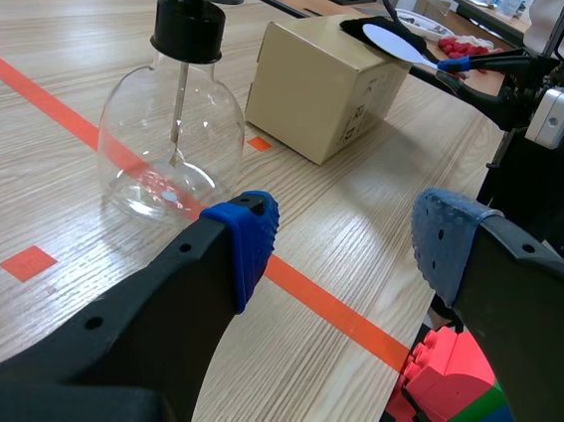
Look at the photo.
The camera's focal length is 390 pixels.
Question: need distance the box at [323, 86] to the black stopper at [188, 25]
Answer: ~15.7 cm.

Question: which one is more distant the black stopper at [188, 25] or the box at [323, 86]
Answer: The box.

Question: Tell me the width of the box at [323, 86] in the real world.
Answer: ~12.3 cm.

